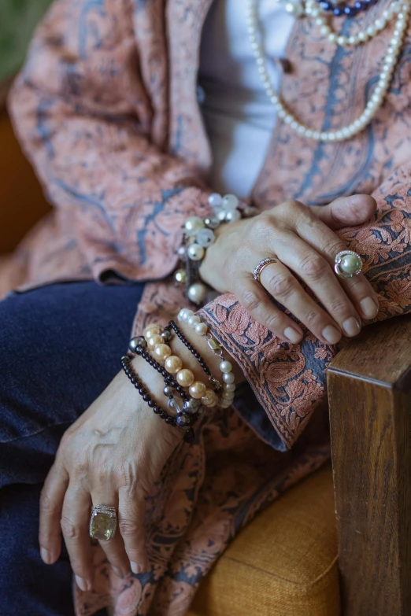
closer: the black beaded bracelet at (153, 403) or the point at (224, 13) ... the black beaded bracelet at (153, 403)
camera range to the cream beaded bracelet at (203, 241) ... 0.580m
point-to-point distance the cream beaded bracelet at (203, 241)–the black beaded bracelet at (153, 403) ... 0.114m
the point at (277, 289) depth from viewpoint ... 0.502m
